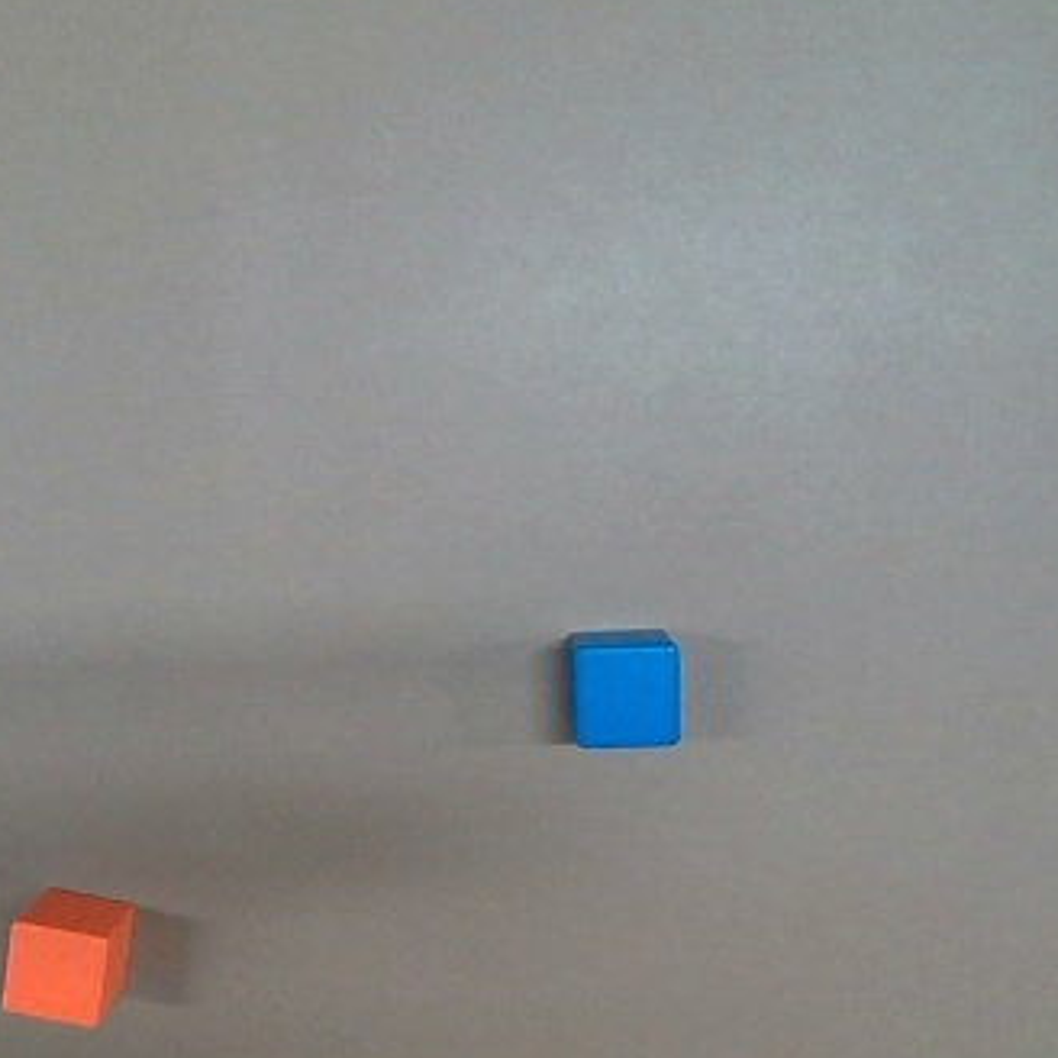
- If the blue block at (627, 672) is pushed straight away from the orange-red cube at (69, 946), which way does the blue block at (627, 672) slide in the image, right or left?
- right
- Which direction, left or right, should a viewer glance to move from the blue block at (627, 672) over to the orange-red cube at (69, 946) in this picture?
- left
